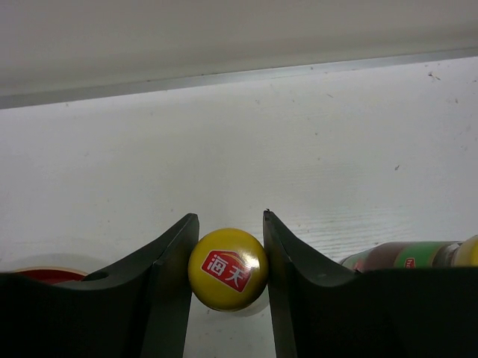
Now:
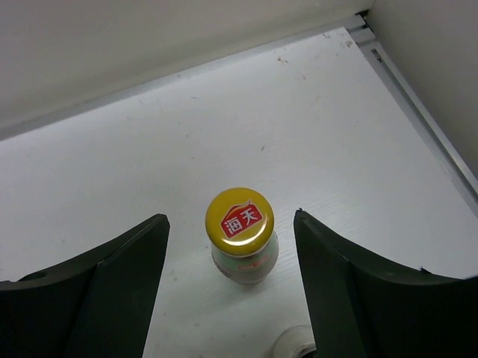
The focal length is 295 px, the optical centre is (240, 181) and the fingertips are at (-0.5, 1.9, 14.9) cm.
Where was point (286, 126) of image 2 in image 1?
[428, 150]
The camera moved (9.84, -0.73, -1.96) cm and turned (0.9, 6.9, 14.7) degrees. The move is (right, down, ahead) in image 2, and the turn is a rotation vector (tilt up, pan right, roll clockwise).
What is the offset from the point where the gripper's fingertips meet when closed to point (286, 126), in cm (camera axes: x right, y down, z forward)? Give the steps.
In image 1: (428, 150)
Lens distortion: small
With the camera's turn undone = (428, 150) rotated by (-0.9, -6.9, -14.7) degrees = (369, 117)
Shift in x = 369 - 286 = 83 px
Pixels from centre = 369 - 240 = 129 px
Depth = (focal length * move right - pixels from centre * move ahead) / shift = (295 * 9.84 - 129 * (-1.96)) / 83 = (2902.8 - (-252.84)) / 83 = 3155.64 / 83 = 38.0 cm
Right of the camera = (x - centre x) * depth / focal length = (286 - 240) * 38.0 / 295 = 5.9 cm
Down from the camera = (y - centre y) * depth / focal length = (126 - 181) * 38.0 / 295 = -7.1 cm
From the fingertips = (right, down, depth) - fingertips = (5.9, -7.1, 38.0) - (-0.5, 1.9, 14.9) = (6.4, -9.0, 23.1) cm
Would closing now pinch that exact spot? no
